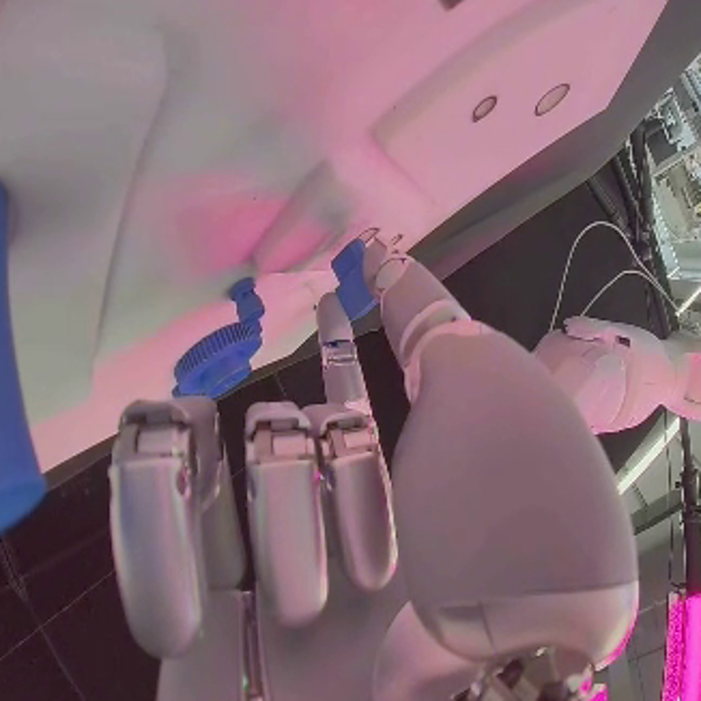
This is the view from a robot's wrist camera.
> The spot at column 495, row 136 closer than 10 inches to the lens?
yes
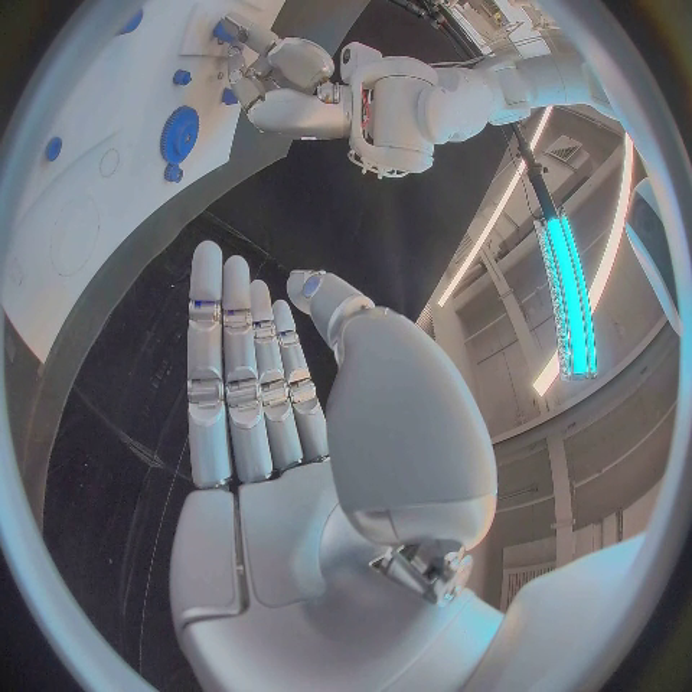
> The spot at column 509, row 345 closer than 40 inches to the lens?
no
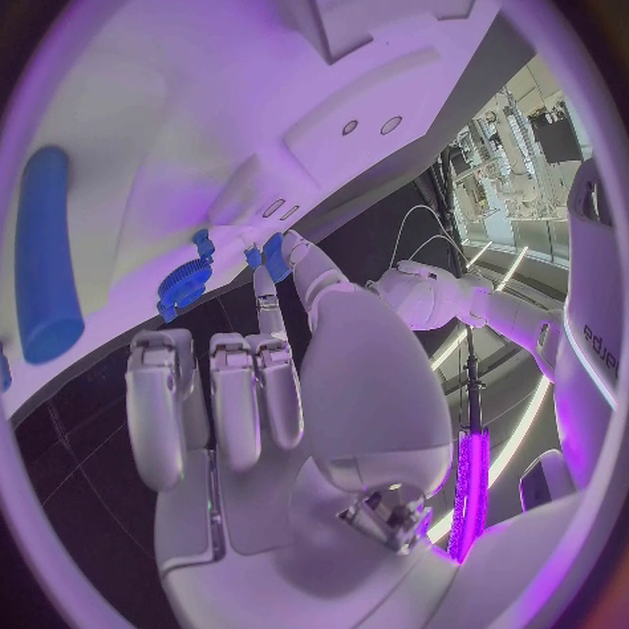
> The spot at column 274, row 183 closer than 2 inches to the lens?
no
